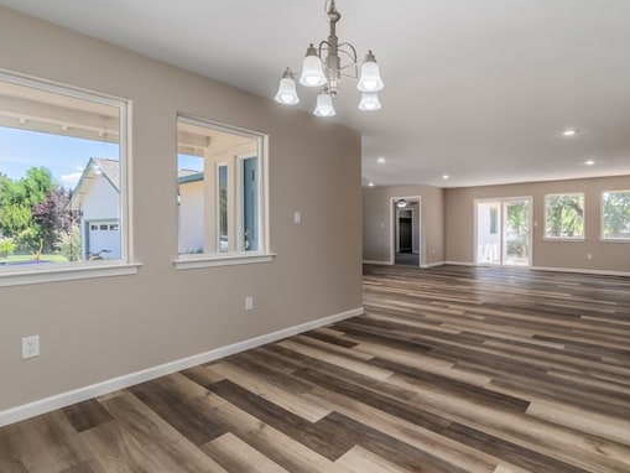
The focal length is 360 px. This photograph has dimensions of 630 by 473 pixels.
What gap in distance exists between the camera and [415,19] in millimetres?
2019

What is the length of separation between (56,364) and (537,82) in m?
4.07

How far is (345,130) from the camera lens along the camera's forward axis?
4.31 m

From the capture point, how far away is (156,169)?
111 inches

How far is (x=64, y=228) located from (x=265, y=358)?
5.81ft

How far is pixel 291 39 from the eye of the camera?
234 cm

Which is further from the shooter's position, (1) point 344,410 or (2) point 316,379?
(2) point 316,379

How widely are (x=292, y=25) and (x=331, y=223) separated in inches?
91.9

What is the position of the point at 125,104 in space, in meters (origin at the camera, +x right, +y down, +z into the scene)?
(-1.34, -0.95, 2.68)

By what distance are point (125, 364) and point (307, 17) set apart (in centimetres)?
262

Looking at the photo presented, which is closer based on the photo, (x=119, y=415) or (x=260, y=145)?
(x=119, y=415)

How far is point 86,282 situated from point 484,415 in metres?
2.67

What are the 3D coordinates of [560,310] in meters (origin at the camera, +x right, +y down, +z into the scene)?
(3.32, 1.00, 4.56)

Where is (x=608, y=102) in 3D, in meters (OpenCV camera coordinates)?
(2.84, -1.30, 3.19)

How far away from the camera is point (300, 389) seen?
2.54 meters

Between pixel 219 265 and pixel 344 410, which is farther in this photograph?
pixel 219 265

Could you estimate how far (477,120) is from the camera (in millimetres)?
3879

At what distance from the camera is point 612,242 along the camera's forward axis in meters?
7.46

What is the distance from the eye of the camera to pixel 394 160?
6274 mm

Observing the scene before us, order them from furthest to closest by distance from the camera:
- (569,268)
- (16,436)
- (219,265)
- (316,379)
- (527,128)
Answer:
(569,268), (527,128), (219,265), (316,379), (16,436)

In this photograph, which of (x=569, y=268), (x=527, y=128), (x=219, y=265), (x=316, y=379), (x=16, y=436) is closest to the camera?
(x=16, y=436)

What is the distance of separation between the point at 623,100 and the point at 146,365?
477cm

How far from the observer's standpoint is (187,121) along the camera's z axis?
3.07 meters
